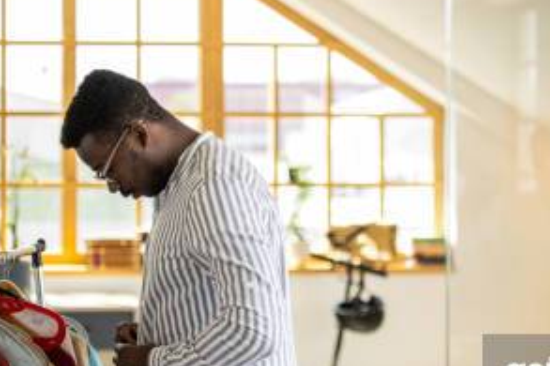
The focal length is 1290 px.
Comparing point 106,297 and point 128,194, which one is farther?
point 106,297

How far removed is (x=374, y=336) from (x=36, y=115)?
2.11 m

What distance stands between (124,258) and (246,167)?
4394mm

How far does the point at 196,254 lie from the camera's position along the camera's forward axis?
2.33m

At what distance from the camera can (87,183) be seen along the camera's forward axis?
6.87 metres

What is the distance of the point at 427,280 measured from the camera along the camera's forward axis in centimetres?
670

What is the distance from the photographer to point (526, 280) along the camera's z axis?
252cm

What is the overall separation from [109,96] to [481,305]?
2.70 ft

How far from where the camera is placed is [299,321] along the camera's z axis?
6.66 metres

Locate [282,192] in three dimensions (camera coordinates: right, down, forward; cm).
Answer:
(4, 5, 699)

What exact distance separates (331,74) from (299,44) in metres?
0.24

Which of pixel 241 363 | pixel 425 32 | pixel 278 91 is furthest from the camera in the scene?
pixel 278 91

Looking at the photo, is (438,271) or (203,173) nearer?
(203,173)

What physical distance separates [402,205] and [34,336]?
4.81 meters

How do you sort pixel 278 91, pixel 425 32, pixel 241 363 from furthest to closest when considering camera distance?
1. pixel 278 91
2. pixel 425 32
3. pixel 241 363

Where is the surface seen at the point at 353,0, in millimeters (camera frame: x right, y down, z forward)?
(394, -904, 6467)

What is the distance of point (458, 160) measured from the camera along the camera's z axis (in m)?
2.58

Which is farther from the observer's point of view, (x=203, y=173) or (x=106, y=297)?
(x=106, y=297)

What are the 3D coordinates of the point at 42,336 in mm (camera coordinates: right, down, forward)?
(-429, 285, 2412)

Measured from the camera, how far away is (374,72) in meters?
7.05

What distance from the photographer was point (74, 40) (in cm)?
686

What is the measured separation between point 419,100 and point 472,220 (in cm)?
460

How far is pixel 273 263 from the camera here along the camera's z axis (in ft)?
7.73
